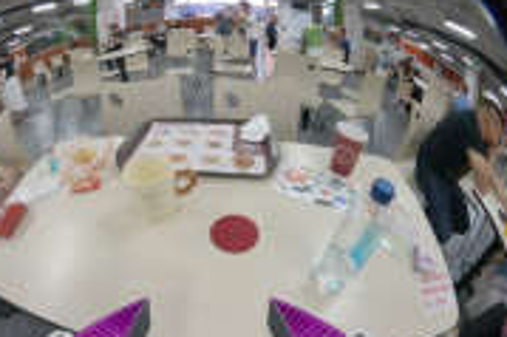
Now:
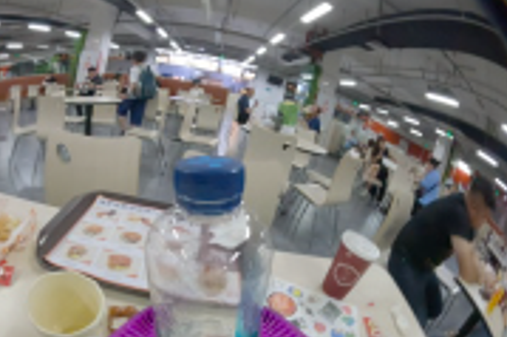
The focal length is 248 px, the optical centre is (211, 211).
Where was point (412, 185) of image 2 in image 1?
[444, 105]
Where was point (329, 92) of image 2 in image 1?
[355, 14]
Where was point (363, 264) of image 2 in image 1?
[356, 145]
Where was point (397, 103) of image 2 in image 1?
[423, 27]
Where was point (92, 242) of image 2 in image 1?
[155, 150]
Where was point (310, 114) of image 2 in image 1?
[338, 35]
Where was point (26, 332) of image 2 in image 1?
[117, 211]
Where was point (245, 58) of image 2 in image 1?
out of view
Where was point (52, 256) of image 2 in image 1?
[128, 164]
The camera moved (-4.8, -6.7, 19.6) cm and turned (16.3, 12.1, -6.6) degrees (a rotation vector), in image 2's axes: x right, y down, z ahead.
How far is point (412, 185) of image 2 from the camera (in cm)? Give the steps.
Match in image 1: (444, 105)
Lens distortion: too large to triangulate
Depth: about 299.6 cm
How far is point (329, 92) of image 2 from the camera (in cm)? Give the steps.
Match in image 1: (355, 14)
Lens distortion: too large to triangulate
Depth: about 528.1 cm
